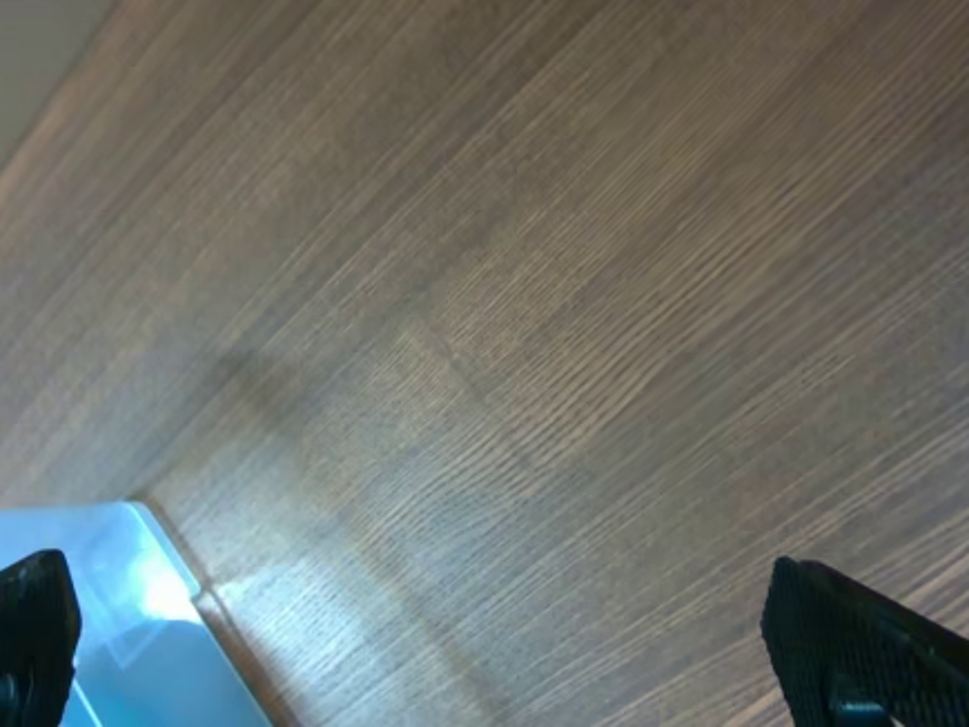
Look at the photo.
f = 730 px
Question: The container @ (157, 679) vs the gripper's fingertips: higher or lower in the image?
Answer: Lower.

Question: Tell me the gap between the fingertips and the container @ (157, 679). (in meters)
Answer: 0.310 m.

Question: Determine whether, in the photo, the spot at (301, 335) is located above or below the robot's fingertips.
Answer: Above.

